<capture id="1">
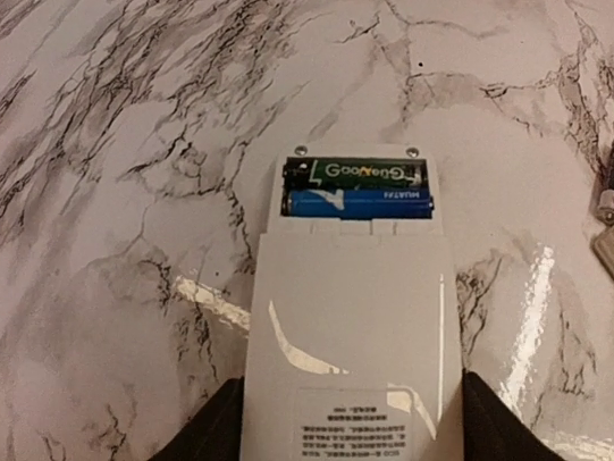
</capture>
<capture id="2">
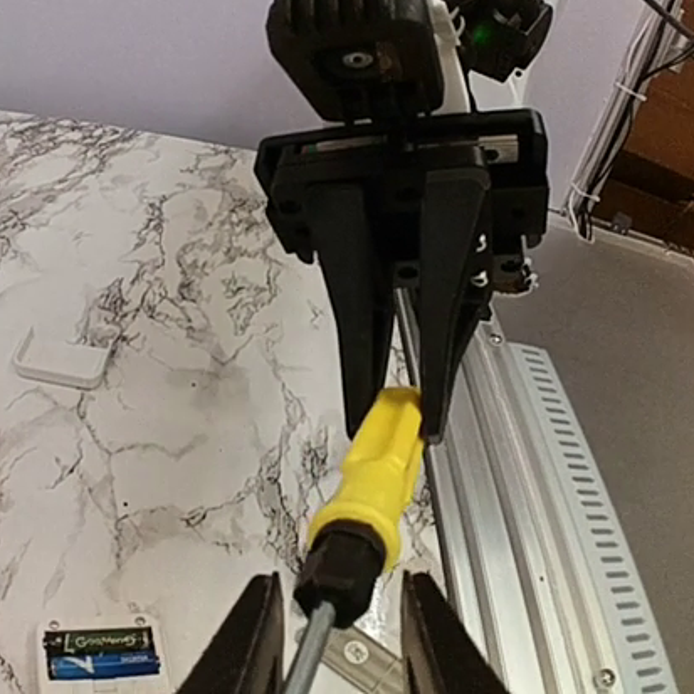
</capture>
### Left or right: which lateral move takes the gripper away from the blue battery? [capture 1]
left

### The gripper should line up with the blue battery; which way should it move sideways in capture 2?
left

